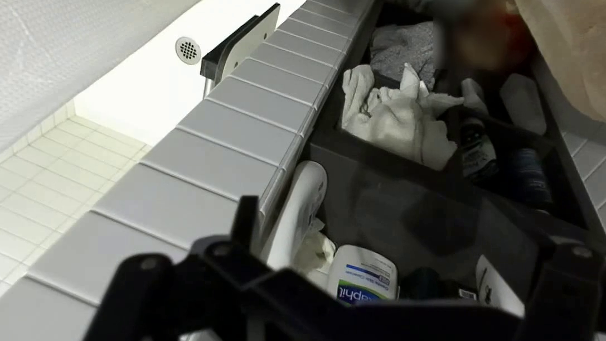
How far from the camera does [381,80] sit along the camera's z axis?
804mm

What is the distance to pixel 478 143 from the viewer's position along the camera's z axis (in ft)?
2.295

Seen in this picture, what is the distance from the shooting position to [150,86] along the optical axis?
1.671 m

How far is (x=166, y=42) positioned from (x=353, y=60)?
999 mm

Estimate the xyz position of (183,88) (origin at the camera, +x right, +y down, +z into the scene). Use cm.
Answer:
(-48.3, -33.0, 163.7)

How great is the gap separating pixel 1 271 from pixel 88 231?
114.4 centimetres

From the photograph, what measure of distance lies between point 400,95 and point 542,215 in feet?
0.974

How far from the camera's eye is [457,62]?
3.414 feet

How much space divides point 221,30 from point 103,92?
642 mm

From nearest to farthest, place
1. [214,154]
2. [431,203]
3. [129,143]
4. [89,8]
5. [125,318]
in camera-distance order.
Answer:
[125,318] < [214,154] < [431,203] < [89,8] < [129,143]

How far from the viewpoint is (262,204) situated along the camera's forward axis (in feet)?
1.350

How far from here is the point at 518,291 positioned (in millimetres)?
136

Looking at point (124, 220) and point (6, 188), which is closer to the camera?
point (124, 220)

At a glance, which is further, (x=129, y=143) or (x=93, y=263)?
(x=129, y=143)

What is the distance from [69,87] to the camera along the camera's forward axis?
0.618 m

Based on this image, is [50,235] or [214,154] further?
[50,235]

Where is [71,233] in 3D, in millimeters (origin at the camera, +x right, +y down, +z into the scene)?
(-192, 52, 336)

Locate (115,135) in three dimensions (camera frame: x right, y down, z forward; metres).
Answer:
(-0.804, -0.148, 1.741)

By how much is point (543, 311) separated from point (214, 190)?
35.2 centimetres

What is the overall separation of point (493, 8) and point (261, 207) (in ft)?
2.977

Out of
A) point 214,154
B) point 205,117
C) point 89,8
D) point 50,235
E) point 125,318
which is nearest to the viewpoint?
point 125,318

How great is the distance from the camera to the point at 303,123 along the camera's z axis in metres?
0.545

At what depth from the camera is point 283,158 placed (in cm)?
47.7
